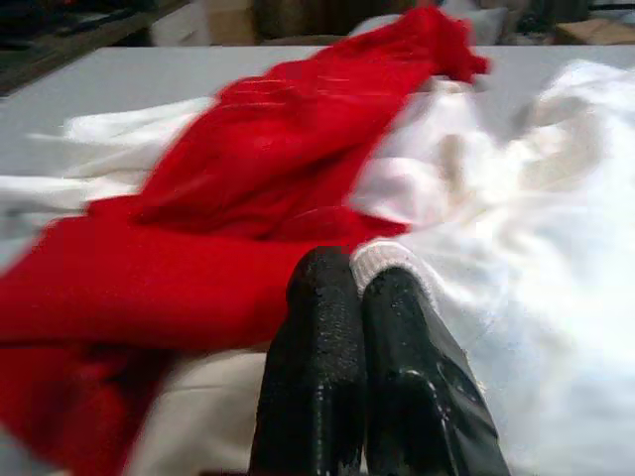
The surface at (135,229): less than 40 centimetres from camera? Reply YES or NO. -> YES
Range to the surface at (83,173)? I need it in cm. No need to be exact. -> 26 centimetres
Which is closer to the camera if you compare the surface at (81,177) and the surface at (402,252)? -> the surface at (402,252)
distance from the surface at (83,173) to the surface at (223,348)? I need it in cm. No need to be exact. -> 19 centimetres
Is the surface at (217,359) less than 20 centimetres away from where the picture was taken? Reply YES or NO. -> YES
